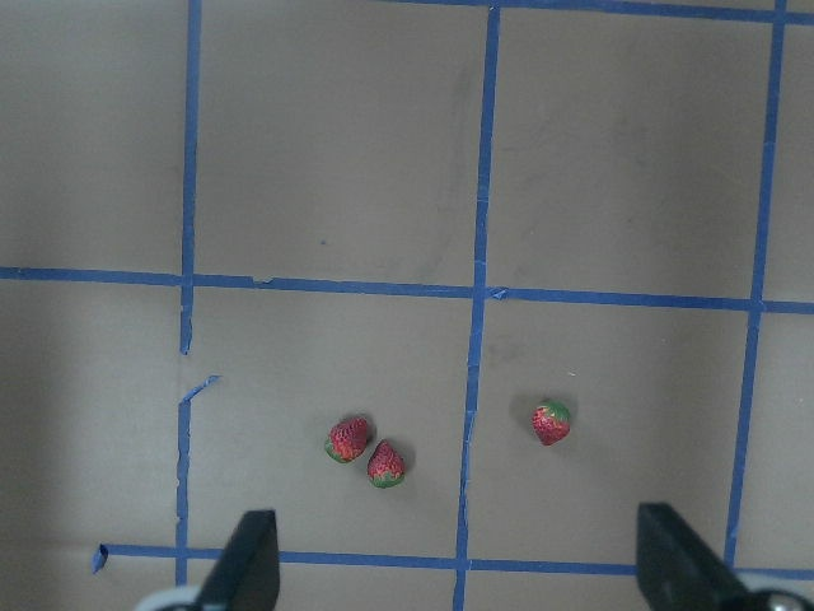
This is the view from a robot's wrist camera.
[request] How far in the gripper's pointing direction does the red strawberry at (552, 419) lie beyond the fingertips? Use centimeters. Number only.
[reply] 31.5
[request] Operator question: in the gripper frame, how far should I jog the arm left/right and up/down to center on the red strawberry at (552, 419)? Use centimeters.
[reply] right by 10.1, down by 6.6
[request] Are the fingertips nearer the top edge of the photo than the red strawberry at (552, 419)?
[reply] no
